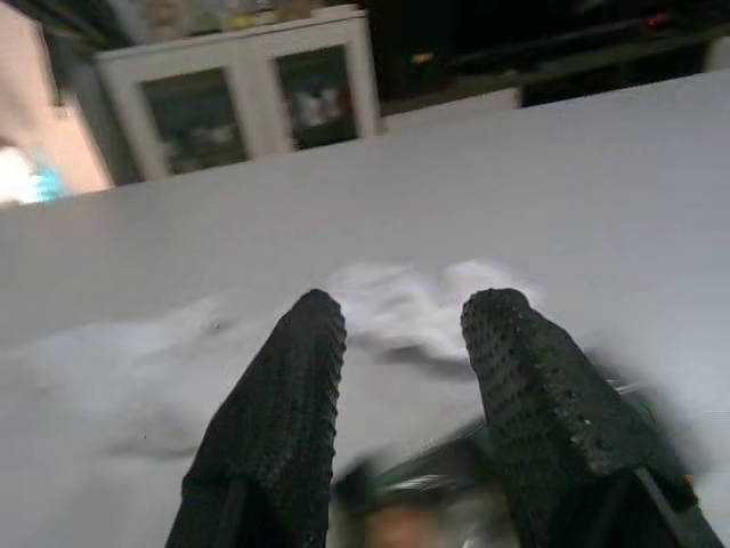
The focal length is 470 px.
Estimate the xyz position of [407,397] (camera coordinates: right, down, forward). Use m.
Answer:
(0.015, 0.049, 0.183)

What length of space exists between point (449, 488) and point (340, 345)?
0.252 ft

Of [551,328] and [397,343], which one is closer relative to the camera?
[551,328]

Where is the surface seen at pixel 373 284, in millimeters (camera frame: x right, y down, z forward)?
(2, 6, 231)

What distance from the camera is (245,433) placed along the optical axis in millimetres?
62

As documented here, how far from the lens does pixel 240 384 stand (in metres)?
0.072

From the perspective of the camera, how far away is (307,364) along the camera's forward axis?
0.073 meters

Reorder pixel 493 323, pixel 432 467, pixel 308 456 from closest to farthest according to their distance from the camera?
pixel 308 456, pixel 493 323, pixel 432 467

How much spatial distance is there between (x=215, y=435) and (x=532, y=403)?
46 millimetres

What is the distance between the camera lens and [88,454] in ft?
0.612

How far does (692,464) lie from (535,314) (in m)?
0.104

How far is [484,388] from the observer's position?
0.307 feet

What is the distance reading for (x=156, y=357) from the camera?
0.215 m

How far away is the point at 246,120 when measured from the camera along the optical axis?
3.771ft

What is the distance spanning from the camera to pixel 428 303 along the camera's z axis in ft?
0.682

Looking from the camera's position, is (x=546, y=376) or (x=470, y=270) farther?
(x=470, y=270)

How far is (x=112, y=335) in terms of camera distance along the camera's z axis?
0.228 metres

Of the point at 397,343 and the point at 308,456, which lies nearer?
the point at 308,456

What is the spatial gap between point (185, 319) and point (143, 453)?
2.88 inches

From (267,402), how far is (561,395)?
0.042 m

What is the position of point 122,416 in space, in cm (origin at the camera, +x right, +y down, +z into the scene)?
(-10.8, 6.3, 20.3)

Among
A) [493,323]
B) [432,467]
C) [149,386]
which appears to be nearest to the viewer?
[493,323]

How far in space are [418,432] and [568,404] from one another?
0.354ft
